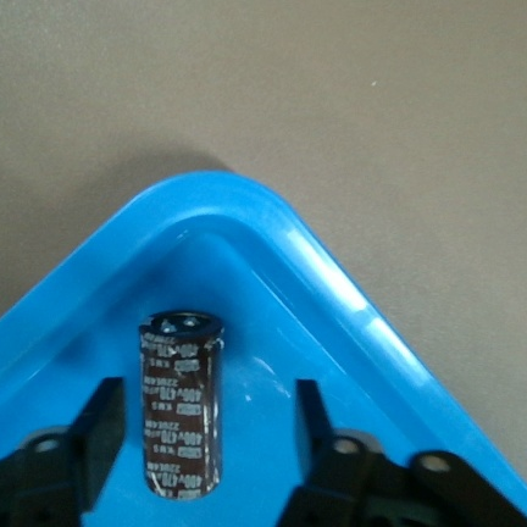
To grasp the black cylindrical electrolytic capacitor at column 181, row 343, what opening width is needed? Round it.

1 inch

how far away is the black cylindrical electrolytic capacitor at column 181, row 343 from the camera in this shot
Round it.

6 inches

